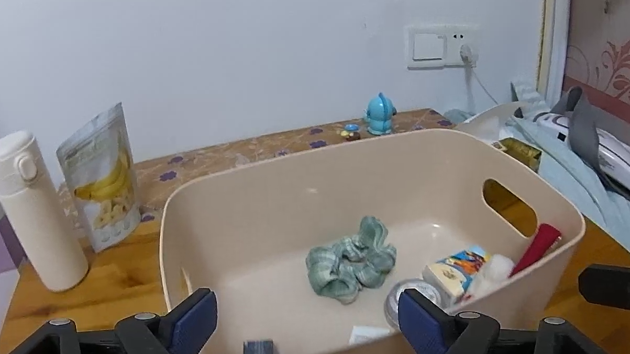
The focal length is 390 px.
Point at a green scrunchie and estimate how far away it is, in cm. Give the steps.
Location: (349, 262)
Endpoints: (311, 288), (387, 242)
Size in pixels = √((387 − 311)² + (288 − 242)²) = 89 px
True size ≈ 8.2 cm
Depth = focal length × true size ÷ size in pixels = 390 × 8.2 ÷ 89 = 35.9 cm
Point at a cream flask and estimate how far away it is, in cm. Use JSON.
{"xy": [32, 210], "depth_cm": 32.5}
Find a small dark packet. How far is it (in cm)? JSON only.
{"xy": [260, 352], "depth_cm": 29.0}
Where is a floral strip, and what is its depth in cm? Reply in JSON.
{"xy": [257, 148], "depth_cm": 65.6}
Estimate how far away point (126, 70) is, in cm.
56.2
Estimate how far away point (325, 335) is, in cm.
32.4
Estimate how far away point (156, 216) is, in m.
0.502
